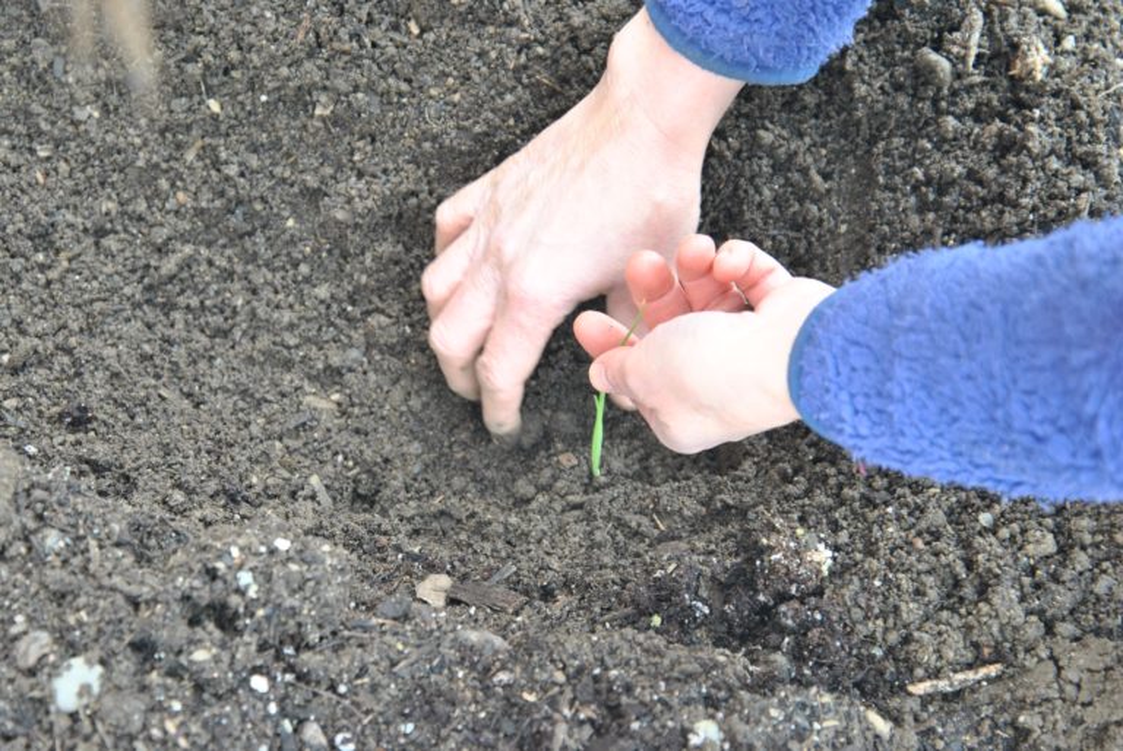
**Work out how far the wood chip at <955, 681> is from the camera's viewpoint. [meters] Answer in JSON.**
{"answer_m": 0.696}

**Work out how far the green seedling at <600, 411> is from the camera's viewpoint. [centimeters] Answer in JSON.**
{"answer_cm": 78.9}

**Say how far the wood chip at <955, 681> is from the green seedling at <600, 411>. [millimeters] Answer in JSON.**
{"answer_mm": 217}

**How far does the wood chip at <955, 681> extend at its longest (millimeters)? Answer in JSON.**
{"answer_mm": 45}

